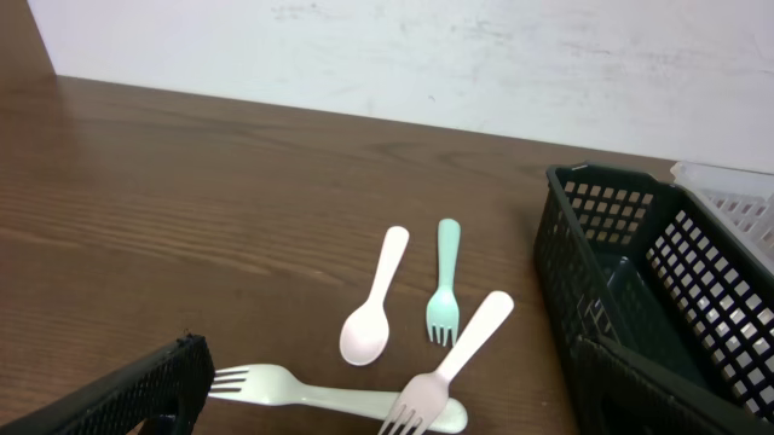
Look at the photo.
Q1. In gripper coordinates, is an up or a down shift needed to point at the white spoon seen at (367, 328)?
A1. Down.

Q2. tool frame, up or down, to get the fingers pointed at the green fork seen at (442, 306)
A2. Down.

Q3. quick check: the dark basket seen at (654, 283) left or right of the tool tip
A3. Right.

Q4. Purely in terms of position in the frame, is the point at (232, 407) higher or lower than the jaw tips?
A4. Lower.

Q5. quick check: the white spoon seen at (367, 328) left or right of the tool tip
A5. Left.

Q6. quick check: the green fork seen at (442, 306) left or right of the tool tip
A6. Right.

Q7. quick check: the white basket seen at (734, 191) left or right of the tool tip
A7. Right.

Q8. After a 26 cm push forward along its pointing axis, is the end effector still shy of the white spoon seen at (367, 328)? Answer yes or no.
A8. No.

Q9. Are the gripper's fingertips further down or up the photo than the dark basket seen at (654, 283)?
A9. Down.

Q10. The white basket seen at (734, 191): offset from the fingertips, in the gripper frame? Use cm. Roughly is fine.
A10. 34 cm right, 7 cm down and 28 cm forward.

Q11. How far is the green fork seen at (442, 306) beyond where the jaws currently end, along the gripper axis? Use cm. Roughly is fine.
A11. About 18 cm.

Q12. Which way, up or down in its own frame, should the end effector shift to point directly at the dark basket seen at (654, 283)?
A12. Down.

